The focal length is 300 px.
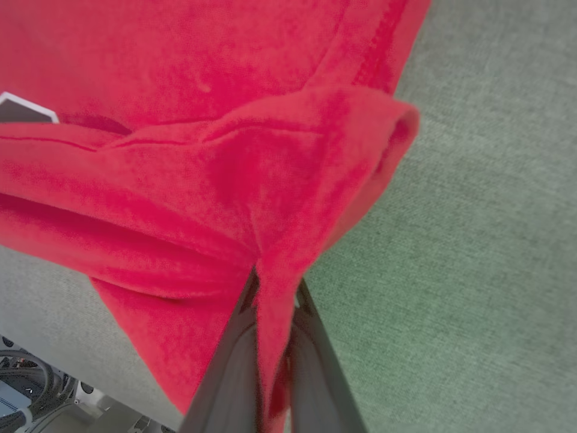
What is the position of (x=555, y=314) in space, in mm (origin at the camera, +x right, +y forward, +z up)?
(92, 105, -34)

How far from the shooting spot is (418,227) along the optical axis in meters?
0.106

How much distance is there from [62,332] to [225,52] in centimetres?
16.2

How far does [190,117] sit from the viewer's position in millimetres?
110

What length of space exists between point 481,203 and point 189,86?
0.361ft

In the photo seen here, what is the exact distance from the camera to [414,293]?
0.109m

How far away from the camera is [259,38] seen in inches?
3.96

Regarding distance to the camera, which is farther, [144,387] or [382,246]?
[144,387]

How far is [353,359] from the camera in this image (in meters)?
0.117

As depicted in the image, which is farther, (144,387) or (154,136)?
(144,387)

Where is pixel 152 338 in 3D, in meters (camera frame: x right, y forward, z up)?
(-0.057, 0.122, -0.051)

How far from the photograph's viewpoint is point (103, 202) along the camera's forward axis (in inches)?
4.54

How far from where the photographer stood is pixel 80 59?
0.367ft

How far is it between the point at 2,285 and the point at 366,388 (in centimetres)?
19.3

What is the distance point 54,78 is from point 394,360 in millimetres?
178

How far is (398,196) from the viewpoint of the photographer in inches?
4.13

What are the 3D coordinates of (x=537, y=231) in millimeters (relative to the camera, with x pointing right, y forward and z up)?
(82, 101, -5)

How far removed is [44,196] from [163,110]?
0.213 ft

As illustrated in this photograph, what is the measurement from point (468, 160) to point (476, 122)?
0.012m

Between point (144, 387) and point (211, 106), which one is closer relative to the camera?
point (211, 106)

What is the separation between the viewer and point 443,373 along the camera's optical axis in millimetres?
112
